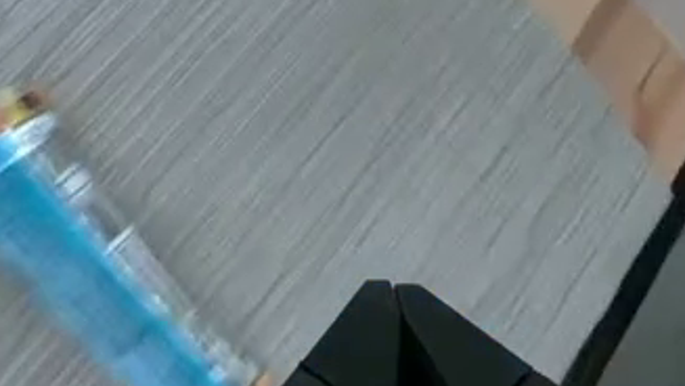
Q: What is the distance between the camera and the spot at pixel [472, 13]?
a. 13.9 cm
b. 28.1 cm
A: b
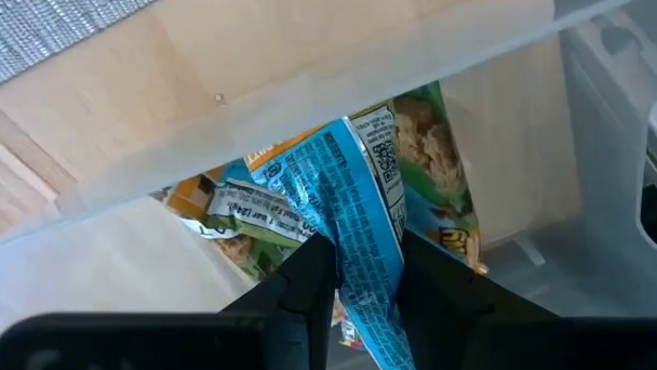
Q: What is the distance between the camera and the spot at pixel [463, 358]?
a. 14.4 cm
b. 22.3 cm
c. 9.3 cm
d. 6.0 cm
A: d
